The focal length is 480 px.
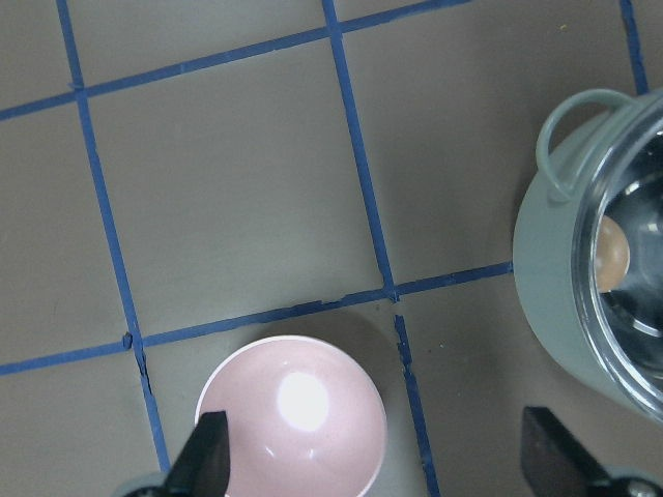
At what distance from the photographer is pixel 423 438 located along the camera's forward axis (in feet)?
1.467

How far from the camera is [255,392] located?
43.9 centimetres

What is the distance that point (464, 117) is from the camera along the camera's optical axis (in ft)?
1.422

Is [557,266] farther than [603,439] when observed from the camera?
No

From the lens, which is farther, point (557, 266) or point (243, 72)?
point (243, 72)

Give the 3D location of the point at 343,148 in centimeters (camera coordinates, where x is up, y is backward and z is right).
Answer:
(9.1, -44.0, 0.7)

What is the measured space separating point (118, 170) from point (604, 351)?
42.6 cm

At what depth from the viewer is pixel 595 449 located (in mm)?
442

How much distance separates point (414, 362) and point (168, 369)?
0.233 meters

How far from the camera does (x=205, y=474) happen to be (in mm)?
122

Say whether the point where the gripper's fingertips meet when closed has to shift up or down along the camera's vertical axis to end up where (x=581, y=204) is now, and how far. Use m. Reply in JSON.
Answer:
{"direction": "up", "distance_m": 0.085}

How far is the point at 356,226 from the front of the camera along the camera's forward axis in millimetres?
443

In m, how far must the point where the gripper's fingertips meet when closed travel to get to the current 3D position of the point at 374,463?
0.244

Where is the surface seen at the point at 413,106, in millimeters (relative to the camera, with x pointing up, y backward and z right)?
(129, -436, 71)

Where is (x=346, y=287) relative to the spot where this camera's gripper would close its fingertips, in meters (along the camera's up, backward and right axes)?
(0.021, -0.284, -0.002)

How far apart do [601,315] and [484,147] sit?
0.623 feet

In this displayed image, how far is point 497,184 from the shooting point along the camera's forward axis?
43.4 cm

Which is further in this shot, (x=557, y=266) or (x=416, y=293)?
(x=416, y=293)

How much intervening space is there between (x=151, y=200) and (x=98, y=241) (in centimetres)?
6.5

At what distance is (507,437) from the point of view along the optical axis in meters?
0.445

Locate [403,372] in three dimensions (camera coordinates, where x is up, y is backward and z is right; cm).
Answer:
(-11.6, -44.6, 6.3)

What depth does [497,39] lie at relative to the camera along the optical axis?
16.93 inches

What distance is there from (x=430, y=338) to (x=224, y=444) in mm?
325

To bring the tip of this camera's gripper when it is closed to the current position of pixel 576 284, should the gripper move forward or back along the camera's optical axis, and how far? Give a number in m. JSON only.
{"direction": "forward", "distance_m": 0.145}

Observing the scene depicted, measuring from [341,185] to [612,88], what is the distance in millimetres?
257
